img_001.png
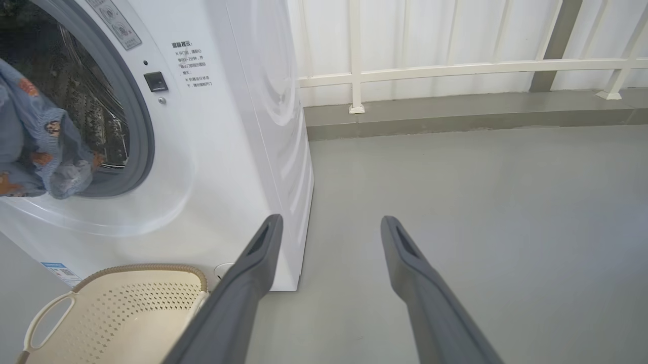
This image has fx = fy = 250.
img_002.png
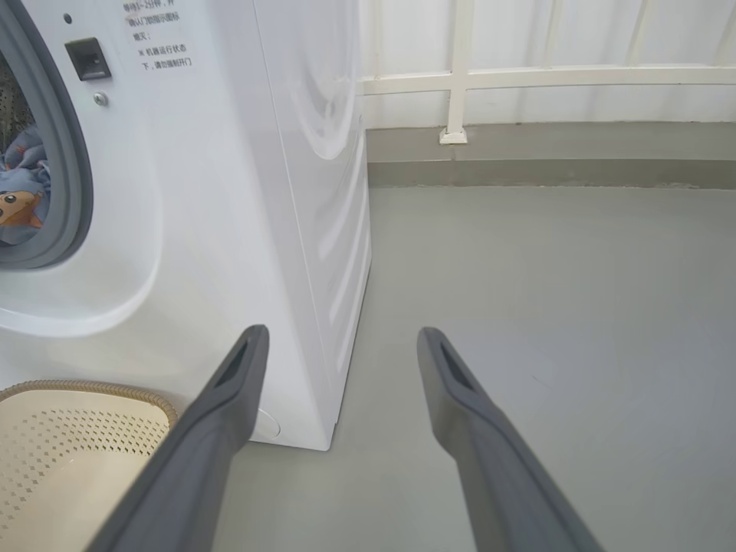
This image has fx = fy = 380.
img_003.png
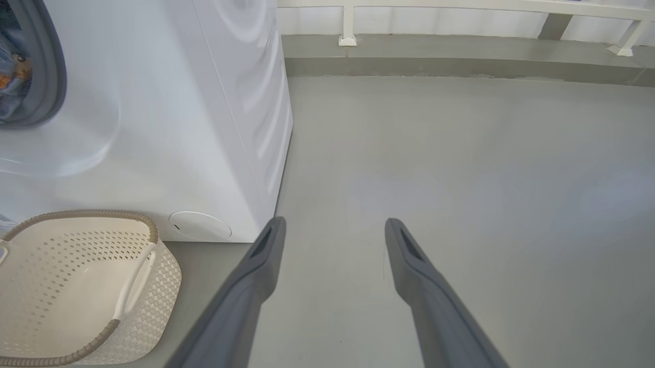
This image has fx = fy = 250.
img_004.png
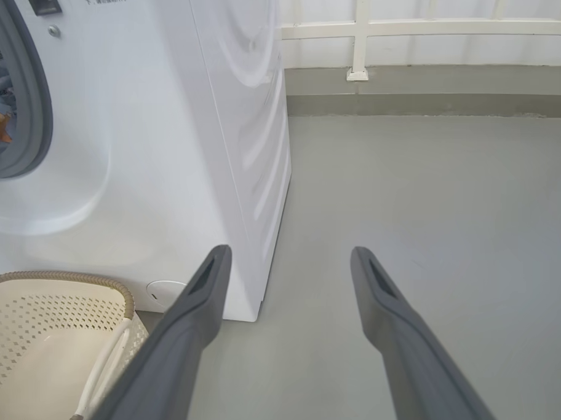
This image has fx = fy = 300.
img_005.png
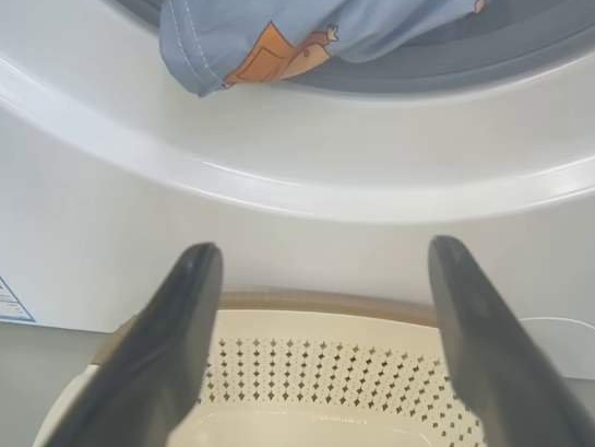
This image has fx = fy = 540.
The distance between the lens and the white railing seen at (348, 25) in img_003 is 0.871 m.
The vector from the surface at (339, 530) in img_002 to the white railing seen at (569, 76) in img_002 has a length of 0.971 m.
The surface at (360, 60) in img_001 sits 0.947 m from the camera.
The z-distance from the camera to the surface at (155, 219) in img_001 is 0.412 m.
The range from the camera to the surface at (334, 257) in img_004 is 0.545 m.
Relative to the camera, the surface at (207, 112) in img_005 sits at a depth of 0.259 m.
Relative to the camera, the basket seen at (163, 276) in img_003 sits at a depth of 0.370 m.
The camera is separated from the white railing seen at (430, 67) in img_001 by 0.967 m.
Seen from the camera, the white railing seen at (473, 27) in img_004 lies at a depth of 0.795 m.
